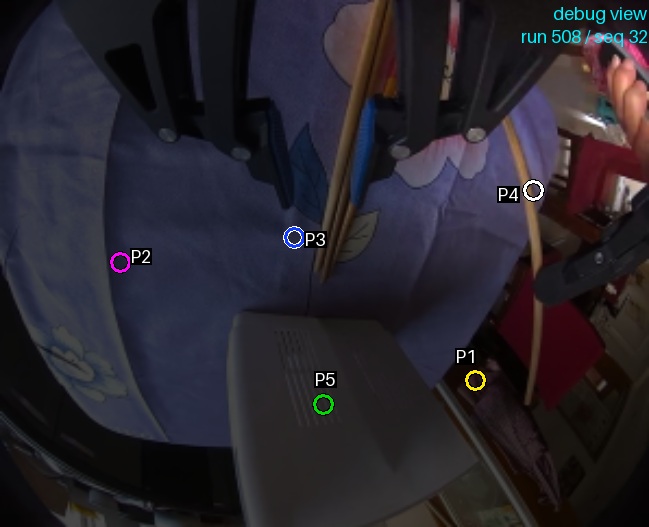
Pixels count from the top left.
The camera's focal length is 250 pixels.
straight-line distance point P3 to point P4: 11.2in
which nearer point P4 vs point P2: Point P2
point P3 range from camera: 6.3in
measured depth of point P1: 41.3in
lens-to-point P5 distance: 4.8in
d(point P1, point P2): 57.6in
